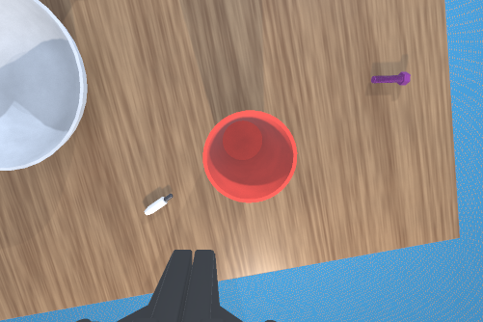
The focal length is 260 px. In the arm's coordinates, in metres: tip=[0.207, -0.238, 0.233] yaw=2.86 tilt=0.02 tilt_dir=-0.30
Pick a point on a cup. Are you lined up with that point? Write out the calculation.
Cup: pixel (250, 156)
Going straight down, the gripper lands at: (215, 158)
Offset right in the image ≈ 0.040 m
Offset up in the image ≈ 0.003 m
Image right, in the arm's axes = (cos(yaw), sin(yaw)) = (cos(2.86), sin(2.86)) = (-0.961, 0.278)
Image up, in the arm's axes = (-sin(yaw), cos(yaw)) = (-0.278, -0.961)
Move = offset right · image right + offset up · image up = 0.040 · (-0.961, 0.278) + 0.003 · (-0.278, -0.961) = (-0.039, 0.008) m
New position = tip + move = (0.207, -0.238) + (-0.039, 0.008) = (0.168, -0.230) m
Length of the move = √((-0.039)² + 0.008²) = 0.040 m
Lined up (within 0.02 m)? 0.040 ≥ 0.02, so no
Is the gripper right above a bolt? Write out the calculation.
Bolt: pixel (397, 79)
Going straight down, the gripper lands at: (215, 158)
Offset right in the image ≈ 0.197 m
Offset up in the image ≈ 0.093 m
Image right, in the arm's axes = (cos(yaw), sin(yaw)) = (cos(2.86), sin(2.86)) = (-0.961, 0.278)
Image up, in the arm's axes = (-sin(yaw), cos(yaw)) = (-0.278, -0.961)
Move = offset right · image right + offset up · image up = 0.197 · (-0.961, 0.278) + 0.093 · (-0.278, -0.961) = (-0.215, -0.035) m
New position = tip + move = (0.207, -0.238) + (-0.215, -0.035) = (-0.008, -0.273) m
Length of the move = √((-0.215)² + (-0.035)²) = 0.218 m
Lined up (within 0.02 m)? 0.218 ≥ 0.02, so no
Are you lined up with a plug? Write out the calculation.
Plug: pixel (157, 204)
Going straight down, the gripper lands at: (215, 158)
Offset right in the image ≈ -0.067 m
Offset up in the image ≈ -0.055 m
Image right, in the arm's axes = (cos(yaw), sin(yaw)) = (cos(2.86), sin(2.86)) = (-0.961, 0.278)
Image up, in the arm's axes = (-sin(yaw), cos(yaw)) = (-0.278, -0.961)
Move = offset right · image right + offset up · image up = -0.067 · (-0.961, 0.278) + (-0.055) · (-0.278, -0.961) = (0.080, 0.034) m
New position = tip + move = (0.207, -0.238) + (0.080, 0.034) = (0.287, -0.204) m
Length of the move = √(0.080² + 0.034²) = 0.087 m
Lined up (within 0.02 m)? 0.087 ≥ 0.02, so no
